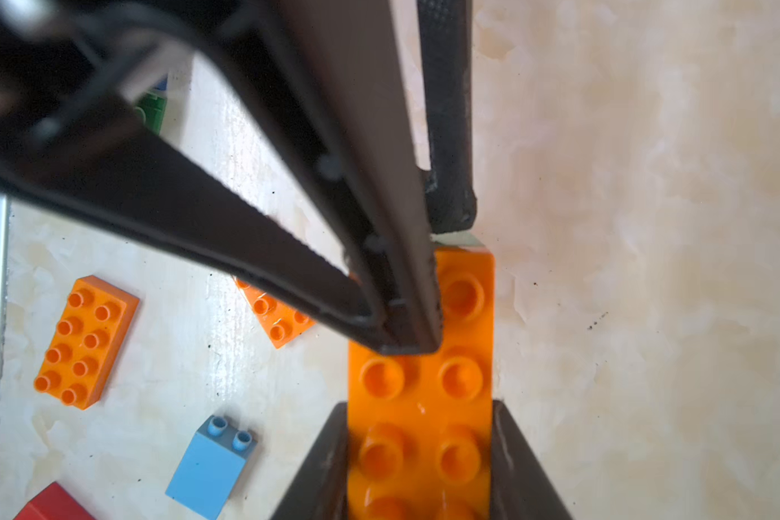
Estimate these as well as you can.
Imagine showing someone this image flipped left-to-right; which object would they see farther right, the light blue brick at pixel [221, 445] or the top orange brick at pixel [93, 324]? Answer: The top orange brick
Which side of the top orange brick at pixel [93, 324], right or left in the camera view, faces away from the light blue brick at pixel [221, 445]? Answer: Left
